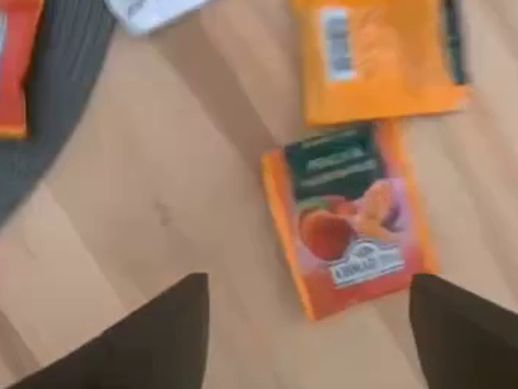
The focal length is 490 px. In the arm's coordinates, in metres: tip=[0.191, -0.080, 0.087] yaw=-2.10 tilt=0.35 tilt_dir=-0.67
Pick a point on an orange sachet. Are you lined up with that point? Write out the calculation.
Orange sachet: pixel (384, 70)
Going straight down, the gripper lands at: (281, 251)
Offset right in the picture ≈ 0.045 m
Offset up in the picture ≈ 0.078 m
Picture right, in the arm's axes = (cos(yaw), sin(yaw)) = (cos(-2.10), sin(-2.10)) = (-0.505, -0.863)
Picture up, in the arm's axes = (-sin(yaw), cos(yaw)) = (0.863, -0.505)
Move = offset right × picture right + offset up × picture up = 0.045 × (-0.505, -0.863) + 0.078 × (0.863, -0.505) = (0.045, -0.078) m
Goal = tip + move = (0.191, -0.080) + (0.045, -0.078) = (0.236, -0.158) m
Distance to move = √(0.045² + (-0.078)²) = 0.090 m
Lined up (within 0.02 m)? 0.090 ≥ 0.02, so no
